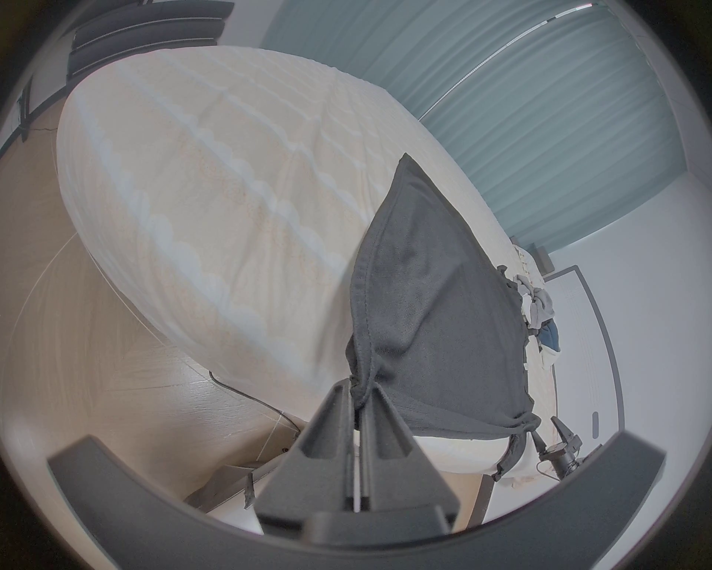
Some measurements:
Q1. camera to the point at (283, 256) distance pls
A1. 124 millimetres

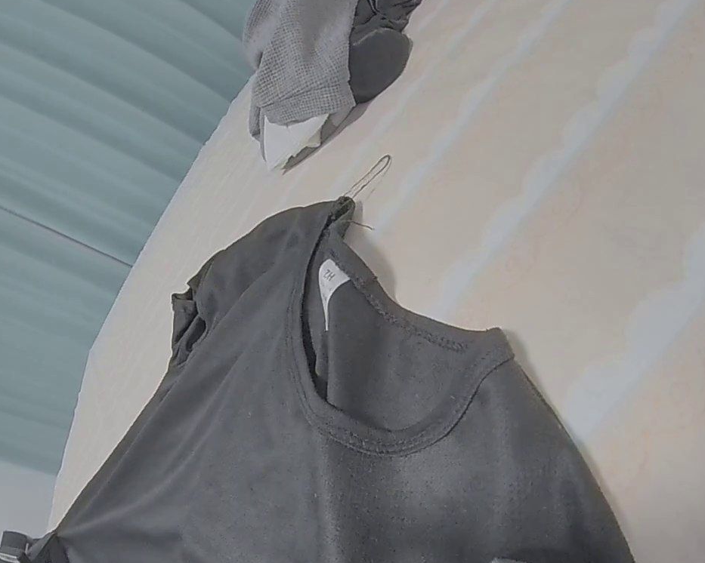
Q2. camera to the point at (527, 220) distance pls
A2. 159 millimetres

